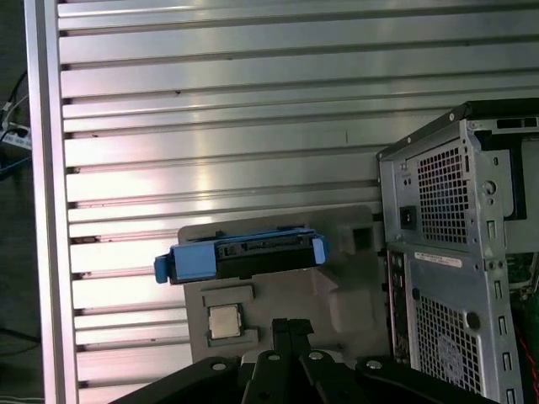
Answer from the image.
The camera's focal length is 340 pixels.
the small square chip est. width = 33 millimeters.
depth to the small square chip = 356 millimeters.
